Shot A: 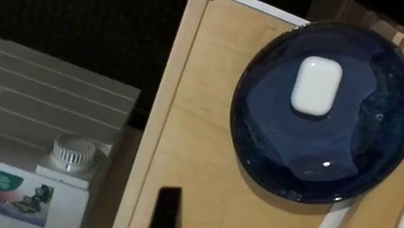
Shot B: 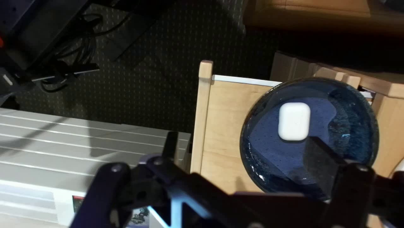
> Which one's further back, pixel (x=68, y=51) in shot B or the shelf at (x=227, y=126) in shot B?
pixel (x=68, y=51) in shot B
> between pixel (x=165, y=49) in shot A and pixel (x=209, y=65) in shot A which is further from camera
pixel (x=165, y=49) in shot A
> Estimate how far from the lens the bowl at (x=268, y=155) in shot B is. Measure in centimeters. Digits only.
38.9
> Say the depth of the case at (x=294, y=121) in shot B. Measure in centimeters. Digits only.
35.7
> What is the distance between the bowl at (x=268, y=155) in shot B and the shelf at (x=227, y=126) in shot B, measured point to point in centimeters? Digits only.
8.3
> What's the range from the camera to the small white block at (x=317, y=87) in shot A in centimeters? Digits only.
49.0
